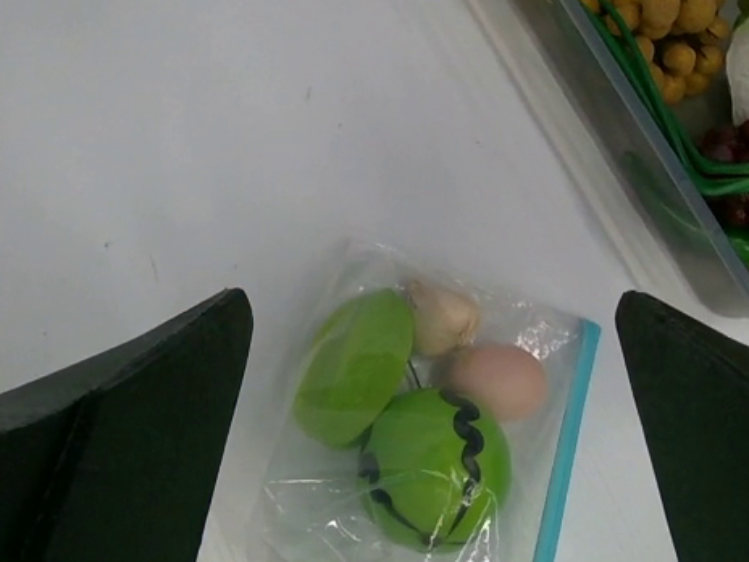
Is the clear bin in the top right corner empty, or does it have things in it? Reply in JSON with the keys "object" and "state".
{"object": "clear bin", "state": "has things in it"}
Which way should the end effector shift to line up with the light-blue strip @ (x=560, y=465), left or right?
Right
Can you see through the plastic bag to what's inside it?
Yes, it's see-through.
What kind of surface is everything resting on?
A plain white surface with a few small marks
